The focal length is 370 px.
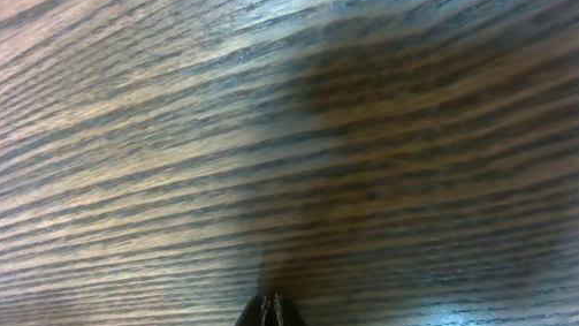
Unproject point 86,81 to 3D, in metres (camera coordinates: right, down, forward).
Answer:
(-0.050, -0.020, 0.091)

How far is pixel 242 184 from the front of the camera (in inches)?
3.46

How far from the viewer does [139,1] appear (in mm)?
81

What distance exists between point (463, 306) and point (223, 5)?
82 mm

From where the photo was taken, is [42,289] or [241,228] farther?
[42,289]

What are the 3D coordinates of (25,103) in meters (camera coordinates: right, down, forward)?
(-0.072, -0.016, 0.098)

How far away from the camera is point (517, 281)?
0.254ft

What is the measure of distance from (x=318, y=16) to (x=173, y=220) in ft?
0.199

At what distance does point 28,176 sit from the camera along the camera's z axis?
0.106 meters

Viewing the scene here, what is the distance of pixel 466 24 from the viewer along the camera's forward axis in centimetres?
6.7

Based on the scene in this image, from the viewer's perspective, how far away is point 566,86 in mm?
66

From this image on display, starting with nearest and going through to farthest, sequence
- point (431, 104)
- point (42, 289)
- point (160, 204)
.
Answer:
1. point (431, 104)
2. point (160, 204)
3. point (42, 289)

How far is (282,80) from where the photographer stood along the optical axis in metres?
0.078

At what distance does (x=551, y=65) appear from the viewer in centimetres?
6.6

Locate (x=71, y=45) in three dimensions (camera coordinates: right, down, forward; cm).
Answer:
(-5.3, -2.9, 8.9)

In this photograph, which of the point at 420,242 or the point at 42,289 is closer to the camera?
the point at 420,242

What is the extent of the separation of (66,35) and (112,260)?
63 mm

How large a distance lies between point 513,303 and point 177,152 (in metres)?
0.082

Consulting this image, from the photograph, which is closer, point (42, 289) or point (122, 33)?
point (122, 33)

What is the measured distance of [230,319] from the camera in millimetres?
101

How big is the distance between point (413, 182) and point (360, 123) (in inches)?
0.64

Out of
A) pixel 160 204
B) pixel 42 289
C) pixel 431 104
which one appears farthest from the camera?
pixel 42 289

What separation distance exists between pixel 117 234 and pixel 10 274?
0.055 m
